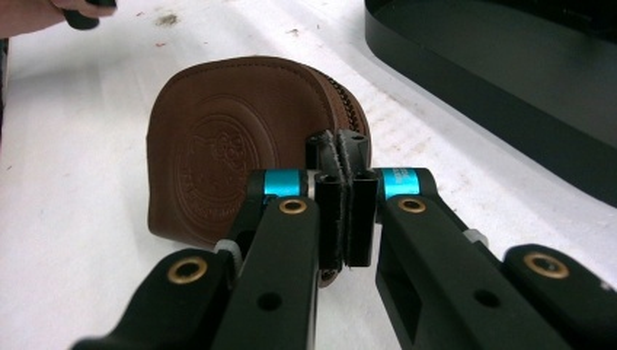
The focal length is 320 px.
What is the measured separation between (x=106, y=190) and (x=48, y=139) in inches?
3.61

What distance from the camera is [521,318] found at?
0.046 m

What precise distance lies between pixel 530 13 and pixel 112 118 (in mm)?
348

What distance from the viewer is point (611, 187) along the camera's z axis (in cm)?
14.5

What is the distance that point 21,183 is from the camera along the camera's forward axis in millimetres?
214

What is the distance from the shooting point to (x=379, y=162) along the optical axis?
185 millimetres

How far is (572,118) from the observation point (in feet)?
0.603

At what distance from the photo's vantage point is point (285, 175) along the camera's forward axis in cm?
9.2

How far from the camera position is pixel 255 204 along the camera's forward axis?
0.085m

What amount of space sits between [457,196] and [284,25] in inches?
9.21

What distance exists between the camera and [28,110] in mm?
271

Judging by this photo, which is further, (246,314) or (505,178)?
(505,178)

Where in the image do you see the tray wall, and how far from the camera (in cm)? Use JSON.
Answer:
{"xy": [510, 72], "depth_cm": 21.7}

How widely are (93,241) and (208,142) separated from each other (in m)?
0.101

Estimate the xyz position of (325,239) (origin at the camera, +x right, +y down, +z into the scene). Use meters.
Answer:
(0.005, 0.018, 0.091)

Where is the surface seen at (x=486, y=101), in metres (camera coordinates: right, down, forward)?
(0.103, -0.043, 0.180)

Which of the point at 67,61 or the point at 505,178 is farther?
the point at 67,61

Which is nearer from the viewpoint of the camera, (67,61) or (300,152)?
(300,152)
